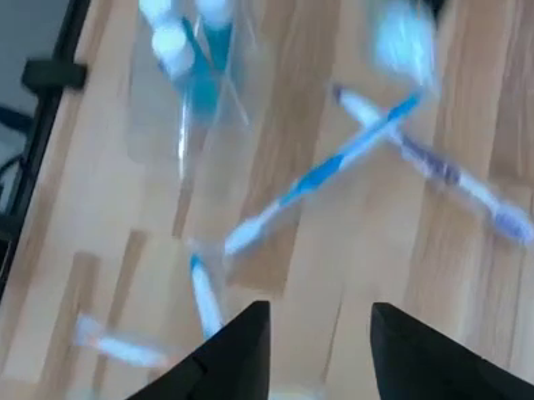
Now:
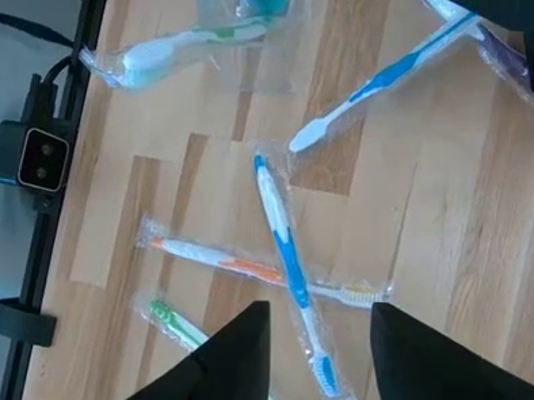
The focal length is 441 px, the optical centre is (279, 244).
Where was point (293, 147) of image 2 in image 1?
[229, 245]
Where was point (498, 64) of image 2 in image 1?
[424, 169]
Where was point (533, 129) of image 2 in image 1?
[460, 232]
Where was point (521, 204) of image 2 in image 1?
[451, 305]
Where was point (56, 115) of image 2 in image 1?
[1, 211]
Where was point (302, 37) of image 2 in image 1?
[241, 141]
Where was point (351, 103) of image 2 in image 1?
[285, 204]
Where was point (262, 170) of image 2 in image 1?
[198, 267]
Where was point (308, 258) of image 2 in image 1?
hidden
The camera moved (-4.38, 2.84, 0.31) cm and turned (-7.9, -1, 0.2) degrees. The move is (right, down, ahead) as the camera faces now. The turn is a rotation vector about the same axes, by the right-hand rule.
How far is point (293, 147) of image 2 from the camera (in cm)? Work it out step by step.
Match in image 1: (229, 245)
Lens distortion: small
Without the rotation = (229, 245) rotated by (7.9, 1, -0.2) degrees = (236, 184)
Shift in x = 236 - 293 = -57 px
Pixels from centre = 236 - 279 = -43 px
Depth = (focal length * move right - pixels from centre * move ahead) / shift = (441 * (-4.38) - (-43) * 0.31) / (-57) = (-1931.58 - (-13.33)) / (-57) = -1918.25 / (-57) = 33.7 cm
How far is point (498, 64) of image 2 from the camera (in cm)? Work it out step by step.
Match in image 1: (424, 169)
Lens distortion: small
Without the rotation = (424, 169) rotated by (7.9, 1, -0.2) degrees = (437, 103)
Shift in x = 437 - 498 = -61 px
Pixels from centre = 437 - 279 = 158 px
Depth = (focal length * move right - pixels from centre * move ahead) / shift = (441 * (-4.38) - 158 * 0.31) / (-61) = (-1931.58 - 48.98) / (-61) = -1980.56 / (-61) = 32.5 cm
